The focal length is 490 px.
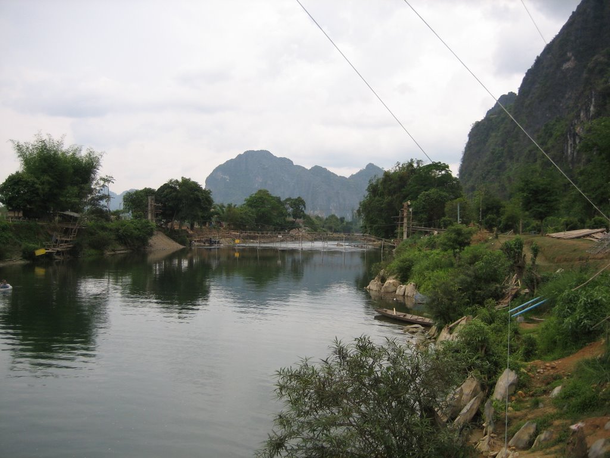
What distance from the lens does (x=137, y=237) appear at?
60250mm

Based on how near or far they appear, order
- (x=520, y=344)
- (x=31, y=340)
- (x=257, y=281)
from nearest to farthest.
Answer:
(x=520, y=344), (x=31, y=340), (x=257, y=281)

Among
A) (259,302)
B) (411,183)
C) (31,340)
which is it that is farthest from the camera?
(411,183)

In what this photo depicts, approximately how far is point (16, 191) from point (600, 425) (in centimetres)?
4859

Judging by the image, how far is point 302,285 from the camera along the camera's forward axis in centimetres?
3431

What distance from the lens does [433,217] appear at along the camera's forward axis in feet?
182

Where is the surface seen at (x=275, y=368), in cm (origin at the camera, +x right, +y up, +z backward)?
(-91, -430, -1497)

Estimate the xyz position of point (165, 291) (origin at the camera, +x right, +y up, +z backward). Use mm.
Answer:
(-8653, -3856, -30125)

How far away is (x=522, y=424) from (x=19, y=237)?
45648 mm

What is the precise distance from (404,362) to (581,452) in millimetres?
2673

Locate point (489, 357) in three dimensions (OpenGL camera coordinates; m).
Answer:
(4.20, -2.91, -11.03)

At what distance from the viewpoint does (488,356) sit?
36.3 feet

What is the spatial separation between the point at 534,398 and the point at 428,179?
5365cm

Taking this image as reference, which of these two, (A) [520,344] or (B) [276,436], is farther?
(A) [520,344]

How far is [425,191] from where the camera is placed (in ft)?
194

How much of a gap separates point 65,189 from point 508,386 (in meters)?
49.2

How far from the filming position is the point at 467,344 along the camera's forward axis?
36.3 ft

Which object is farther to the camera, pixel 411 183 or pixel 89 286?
pixel 411 183

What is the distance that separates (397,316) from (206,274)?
21620 millimetres

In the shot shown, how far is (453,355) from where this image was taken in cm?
991

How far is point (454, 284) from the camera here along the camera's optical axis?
61.3ft

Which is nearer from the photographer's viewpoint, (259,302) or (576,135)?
(259,302)

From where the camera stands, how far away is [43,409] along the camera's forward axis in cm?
1160
